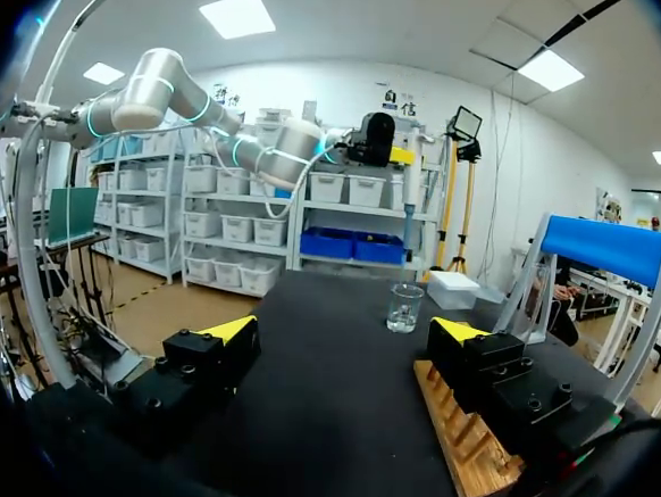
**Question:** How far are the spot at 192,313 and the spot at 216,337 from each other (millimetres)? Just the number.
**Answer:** 2064

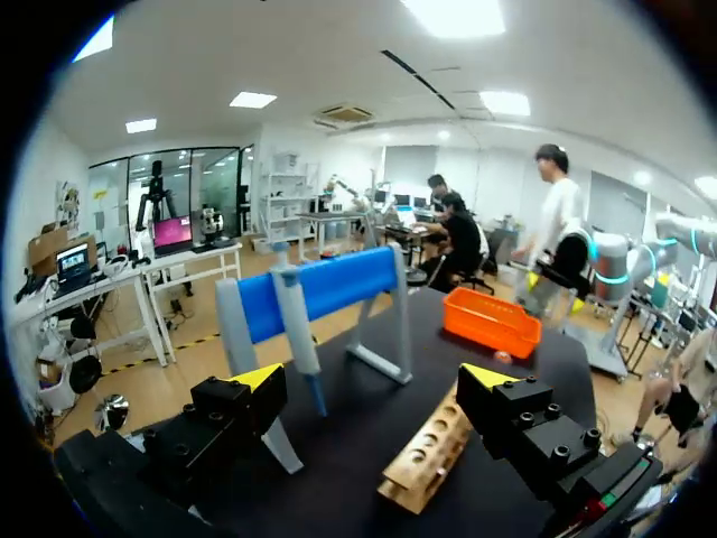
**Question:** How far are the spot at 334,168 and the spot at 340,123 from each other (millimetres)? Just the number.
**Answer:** 1231

